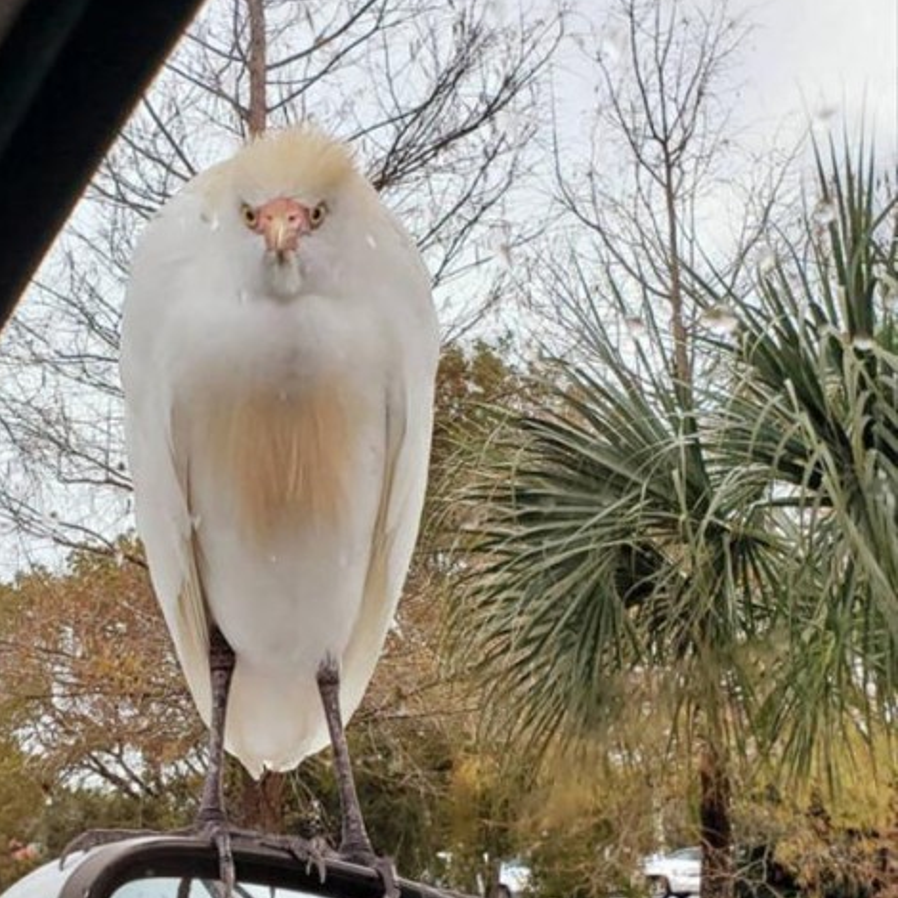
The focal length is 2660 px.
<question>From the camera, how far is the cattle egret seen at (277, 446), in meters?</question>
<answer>0.947 m</answer>
